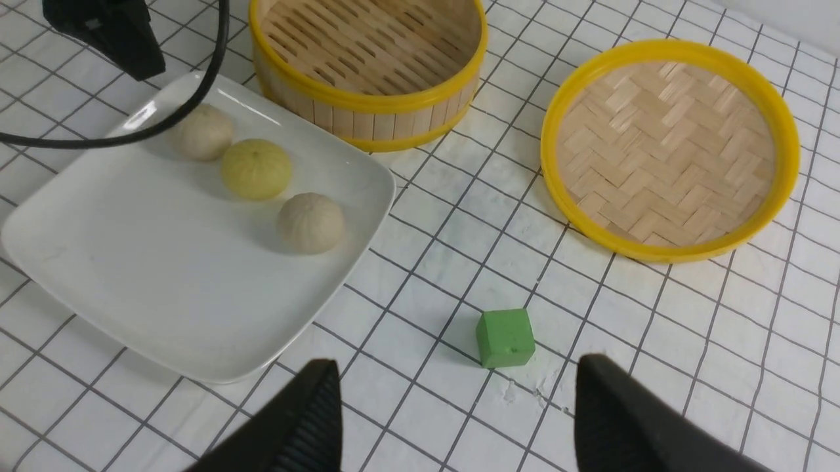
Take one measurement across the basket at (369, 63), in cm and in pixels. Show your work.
Physical span ≈ 20.5 cm
Edges: (256, 75), (478, 75)
Span in the image = 478 − 256 = 222 px
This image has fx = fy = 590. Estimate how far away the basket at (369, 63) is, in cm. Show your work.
Depth = focal length × physical span / span in the image = 590 × 20.5 / 222 = 54.5 cm
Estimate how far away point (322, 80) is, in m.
0.562
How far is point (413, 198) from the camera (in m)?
0.540
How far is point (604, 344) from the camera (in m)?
0.487
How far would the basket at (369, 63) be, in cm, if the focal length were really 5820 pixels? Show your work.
Depth = focal length × physical span / span in the image = 5820 × 20.5 / 222 = 537.4 cm
